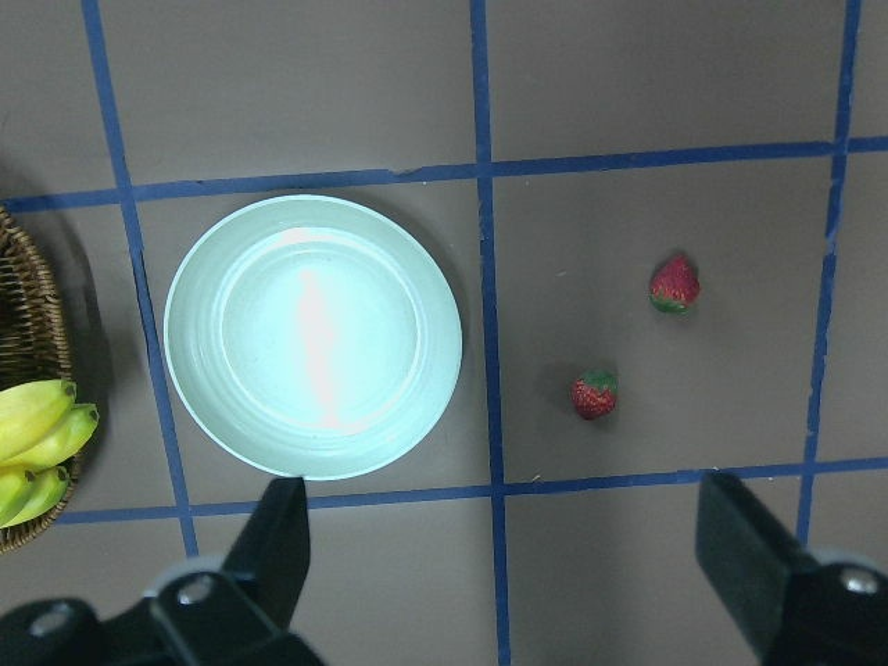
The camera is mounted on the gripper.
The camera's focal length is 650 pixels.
Which direction, left or right, would a camera pan that heads toward the small red strawberry at x=593, y=391?

right

If this photo were cropped to just its left half, would most of the small red strawberry at x=593, y=391 survive the crop?

no

